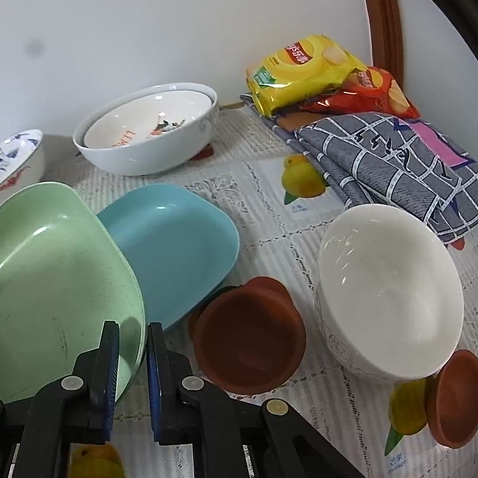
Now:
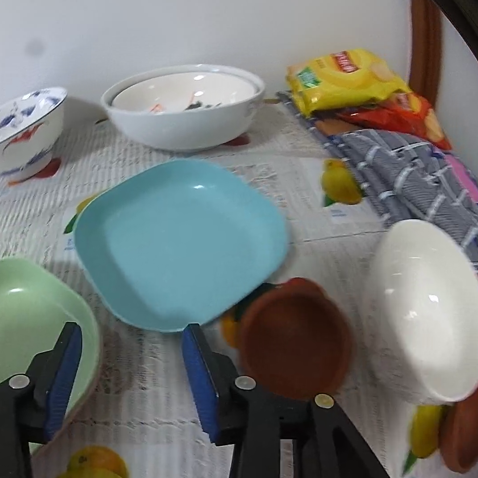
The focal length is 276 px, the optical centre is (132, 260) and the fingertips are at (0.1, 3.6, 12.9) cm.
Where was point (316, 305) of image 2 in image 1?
[270, 301]
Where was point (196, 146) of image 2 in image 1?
[163, 167]
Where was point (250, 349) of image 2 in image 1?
[205, 348]
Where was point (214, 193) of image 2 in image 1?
[174, 212]
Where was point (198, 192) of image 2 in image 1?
[161, 212]
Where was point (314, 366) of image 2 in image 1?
[271, 358]
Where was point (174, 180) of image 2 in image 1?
[140, 205]
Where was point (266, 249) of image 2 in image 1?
[223, 257]
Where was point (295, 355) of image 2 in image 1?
[252, 348]
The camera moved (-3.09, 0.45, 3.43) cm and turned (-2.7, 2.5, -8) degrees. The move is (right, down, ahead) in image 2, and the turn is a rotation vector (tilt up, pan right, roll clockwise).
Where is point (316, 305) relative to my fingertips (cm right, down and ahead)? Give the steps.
Same point in image 1: (270, 301)
Lens distortion: too large to triangulate
Depth by eye: about 13.4 cm
Right of the camera: about 10.8 cm
Down from the camera: about 2.6 cm
From the fingertips = (right, down, depth) - fingertips = (10.8, 2.6, 13.4) - (0.1, 3.6, 12.9) = (10.7, -1.0, 0.5) cm
Between the fingers? no
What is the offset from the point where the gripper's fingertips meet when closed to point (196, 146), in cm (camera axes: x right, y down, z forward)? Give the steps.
Same point in image 1: (163, 167)
Lens distortion: too large to triangulate
Depth by eye: about 26.1 cm
Right of the camera: about 6.6 cm
Down from the camera: about -11.8 cm
From the fingertips = (right, down, depth) - fingertips = (6.6, -11.8, 26.1) - (0.1, 3.6, 12.9) = (6.5, -15.4, 13.2) cm
Between the fingers? no
